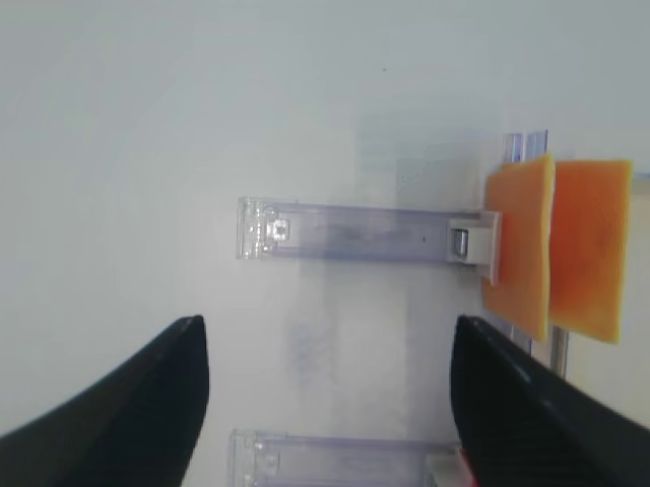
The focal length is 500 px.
Question: Give me the range from the camera to point <329, 436>. No need to be exact. Say it as you would aloud.
Answer: thirty-three centimetres

Question: Let me know whether point <304, 98> is farther from the camera than 14 centimetres. Write 1 for yes and 0 for no.
Answer: 1

Question: Give the depth of point <295, 464> relative to the camera. No need to be exact. Say it as you would aloud.
Answer: thirty-three centimetres

